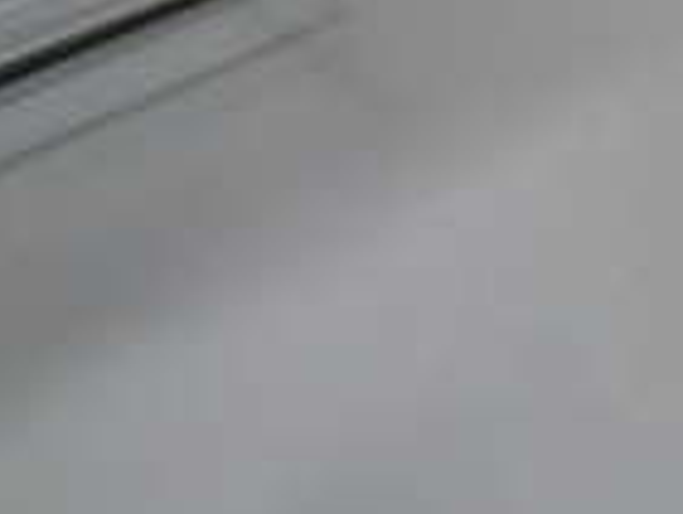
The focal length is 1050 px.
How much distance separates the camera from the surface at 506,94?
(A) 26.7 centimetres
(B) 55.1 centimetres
A

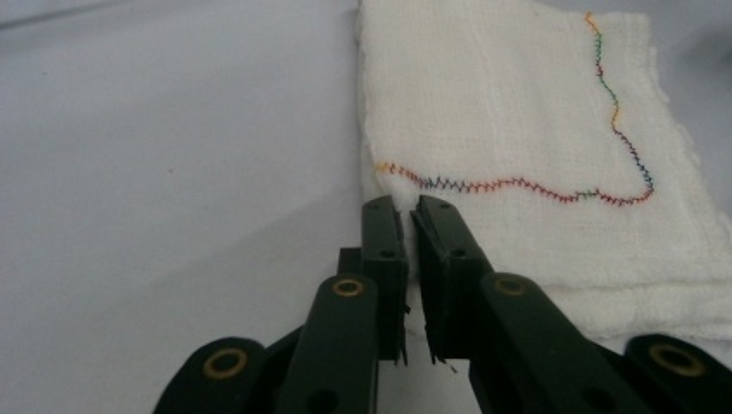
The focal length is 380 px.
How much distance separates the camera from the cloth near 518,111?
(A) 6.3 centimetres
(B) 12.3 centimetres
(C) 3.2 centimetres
B

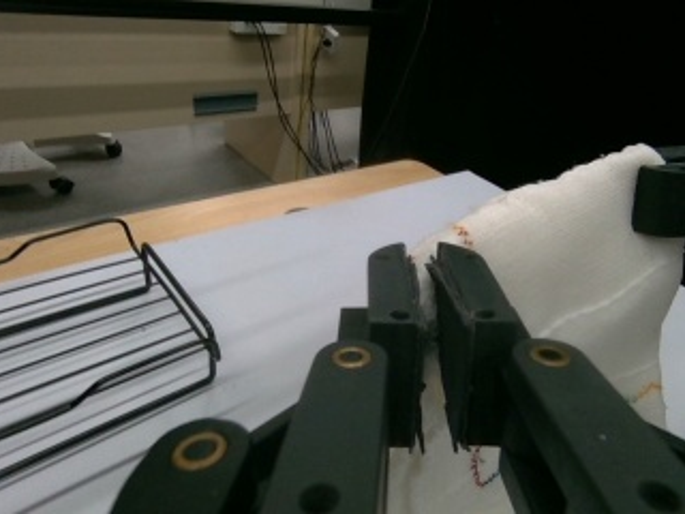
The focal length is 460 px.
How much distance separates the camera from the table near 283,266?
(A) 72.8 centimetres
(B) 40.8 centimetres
B

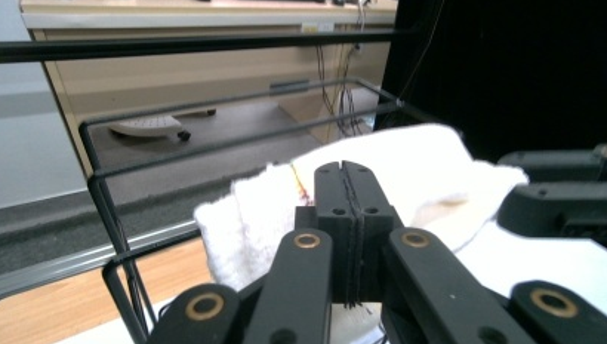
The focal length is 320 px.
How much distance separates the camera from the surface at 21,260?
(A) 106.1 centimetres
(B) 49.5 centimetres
A

